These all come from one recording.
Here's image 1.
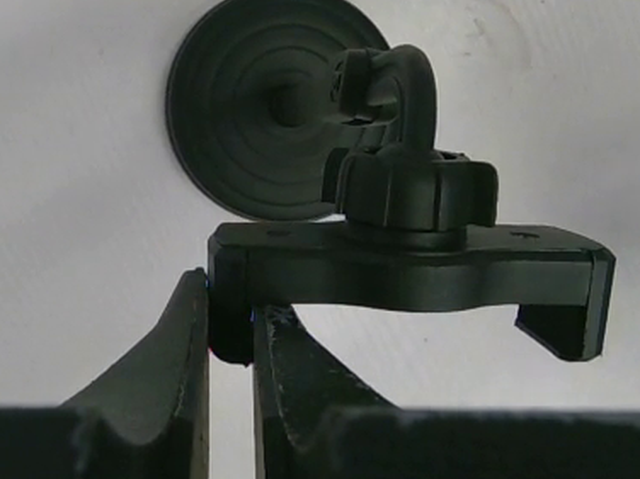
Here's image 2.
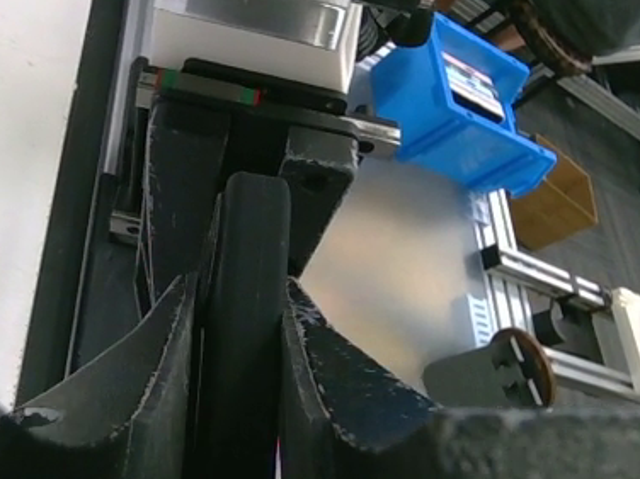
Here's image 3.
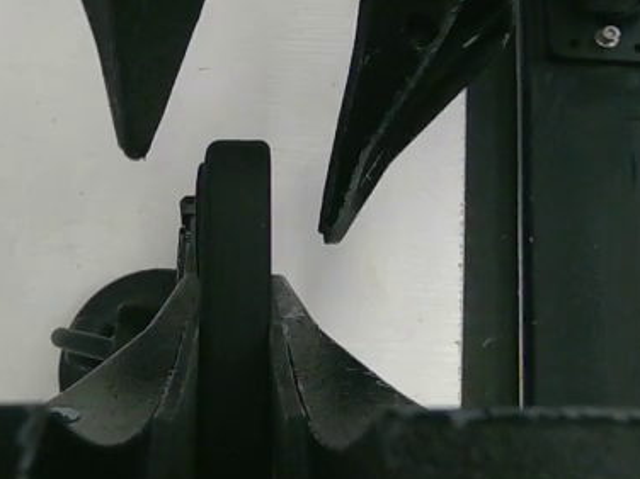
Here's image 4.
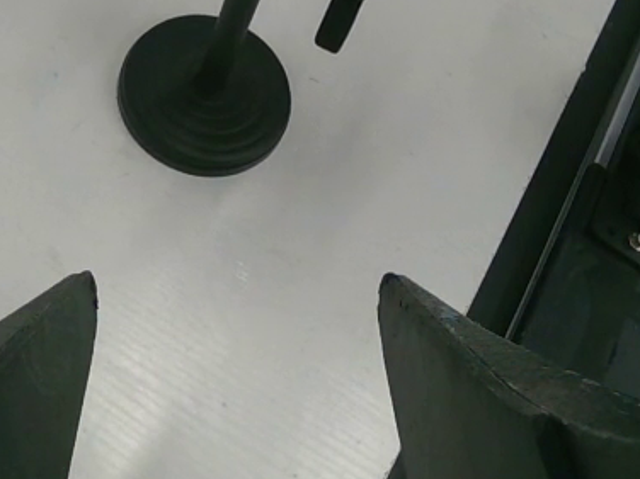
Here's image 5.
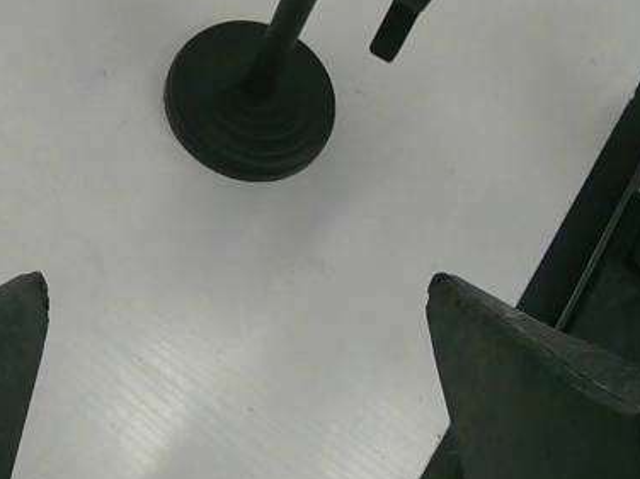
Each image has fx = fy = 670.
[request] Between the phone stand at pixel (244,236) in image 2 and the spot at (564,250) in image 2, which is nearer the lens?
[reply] The phone stand at pixel (244,236) in image 2
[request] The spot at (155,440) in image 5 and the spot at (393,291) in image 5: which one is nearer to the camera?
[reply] The spot at (155,440) in image 5
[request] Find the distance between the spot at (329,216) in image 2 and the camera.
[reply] 8.0 in
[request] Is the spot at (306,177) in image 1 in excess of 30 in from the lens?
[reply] No
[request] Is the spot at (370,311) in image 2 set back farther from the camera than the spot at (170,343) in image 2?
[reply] Yes
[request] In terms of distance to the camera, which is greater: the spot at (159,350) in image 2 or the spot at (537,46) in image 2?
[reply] The spot at (537,46) in image 2
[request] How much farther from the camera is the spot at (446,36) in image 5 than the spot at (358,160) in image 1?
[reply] 14.7 in
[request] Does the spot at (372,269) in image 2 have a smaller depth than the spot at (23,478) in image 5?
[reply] No
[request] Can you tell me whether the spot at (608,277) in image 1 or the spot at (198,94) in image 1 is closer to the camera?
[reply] The spot at (608,277) in image 1
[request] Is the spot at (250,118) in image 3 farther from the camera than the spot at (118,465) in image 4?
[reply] Yes
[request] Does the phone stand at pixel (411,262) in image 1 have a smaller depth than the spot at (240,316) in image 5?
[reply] Yes
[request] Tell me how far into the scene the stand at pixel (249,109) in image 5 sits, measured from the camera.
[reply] 16.1 in
